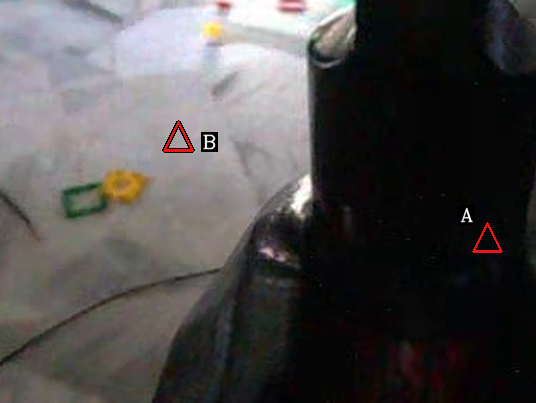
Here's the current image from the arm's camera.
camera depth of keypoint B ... 121.2cm.
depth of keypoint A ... 6.3cm.
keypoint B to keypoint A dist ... 117.2cm.
